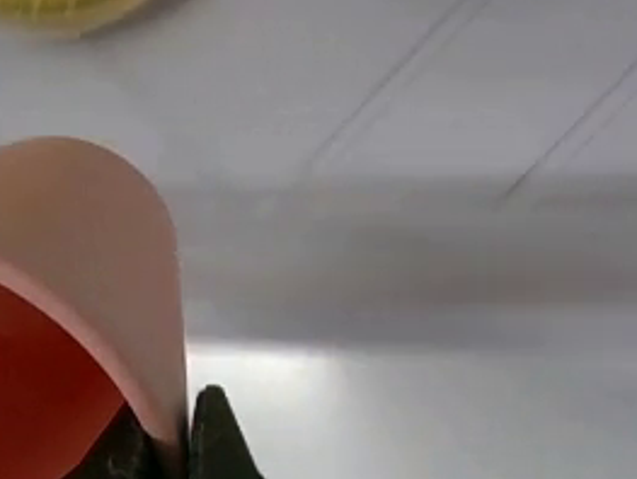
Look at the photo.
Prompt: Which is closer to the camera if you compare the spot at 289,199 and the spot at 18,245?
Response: the spot at 18,245

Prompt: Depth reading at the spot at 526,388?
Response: around 43.3 centimeters

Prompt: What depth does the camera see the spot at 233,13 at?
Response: around 47.4 centimeters

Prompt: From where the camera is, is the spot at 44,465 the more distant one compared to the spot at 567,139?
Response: no

